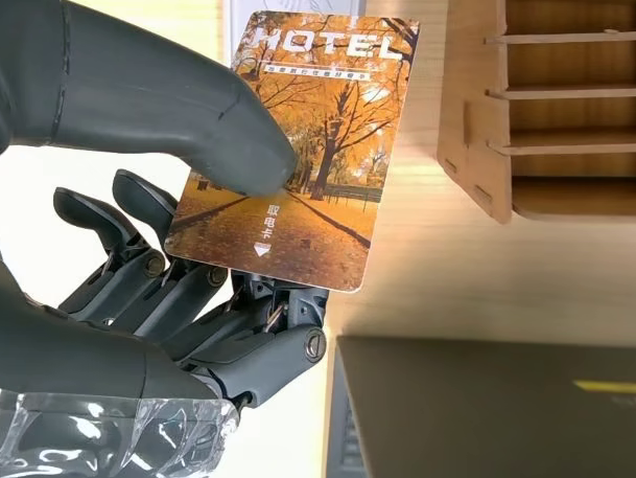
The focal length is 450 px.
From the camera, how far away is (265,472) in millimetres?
456

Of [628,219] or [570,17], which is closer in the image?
[628,219]

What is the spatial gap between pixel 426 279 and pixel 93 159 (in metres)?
0.283

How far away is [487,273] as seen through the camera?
374mm

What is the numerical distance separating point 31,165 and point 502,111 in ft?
1.095

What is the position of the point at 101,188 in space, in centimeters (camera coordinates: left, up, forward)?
(17.2, 4.0, 34.5)

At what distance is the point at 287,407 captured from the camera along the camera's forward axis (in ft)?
1.399

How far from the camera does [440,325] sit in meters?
0.390

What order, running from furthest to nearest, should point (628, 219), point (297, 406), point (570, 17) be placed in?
1. point (297, 406)
2. point (570, 17)
3. point (628, 219)

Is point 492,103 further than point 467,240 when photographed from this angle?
No

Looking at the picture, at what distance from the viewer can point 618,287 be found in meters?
0.372

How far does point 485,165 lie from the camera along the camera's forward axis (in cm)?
25.1

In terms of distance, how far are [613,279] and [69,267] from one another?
446mm

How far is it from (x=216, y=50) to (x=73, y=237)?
192 millimetres

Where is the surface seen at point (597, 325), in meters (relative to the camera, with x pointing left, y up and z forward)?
(-0.229, -0.071, 0.383)

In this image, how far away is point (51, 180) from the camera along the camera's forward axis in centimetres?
34.2

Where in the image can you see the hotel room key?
(325, 149)

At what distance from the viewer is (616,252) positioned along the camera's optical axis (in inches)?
14.29
